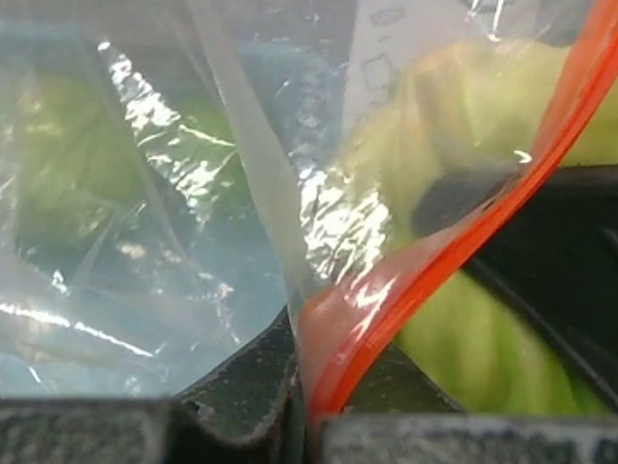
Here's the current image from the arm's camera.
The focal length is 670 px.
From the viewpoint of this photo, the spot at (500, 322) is 13 centimetres away.
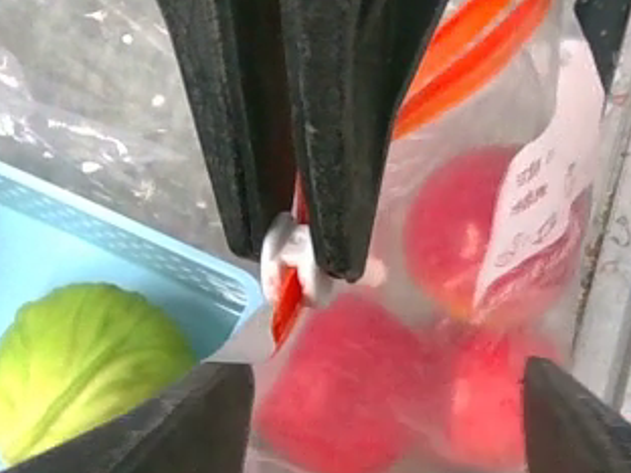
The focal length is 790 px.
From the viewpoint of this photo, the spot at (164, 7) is 11 centimetres away.
